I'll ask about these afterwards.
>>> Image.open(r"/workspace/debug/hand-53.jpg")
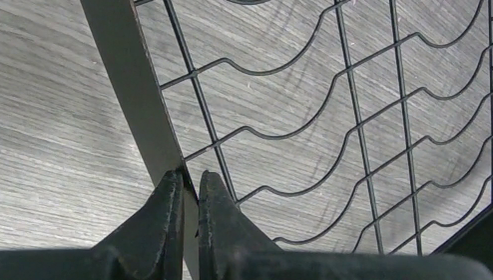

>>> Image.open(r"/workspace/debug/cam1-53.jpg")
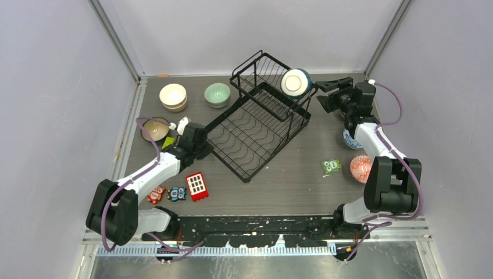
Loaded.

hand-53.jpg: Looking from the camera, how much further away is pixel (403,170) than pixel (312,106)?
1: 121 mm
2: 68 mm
2
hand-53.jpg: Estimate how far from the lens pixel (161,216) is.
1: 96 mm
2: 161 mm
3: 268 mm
1
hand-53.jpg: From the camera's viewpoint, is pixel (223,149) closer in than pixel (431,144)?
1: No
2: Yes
2
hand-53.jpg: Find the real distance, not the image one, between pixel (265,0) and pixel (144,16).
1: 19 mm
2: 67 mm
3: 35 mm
2
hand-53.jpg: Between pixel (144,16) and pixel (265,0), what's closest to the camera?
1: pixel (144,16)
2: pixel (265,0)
1
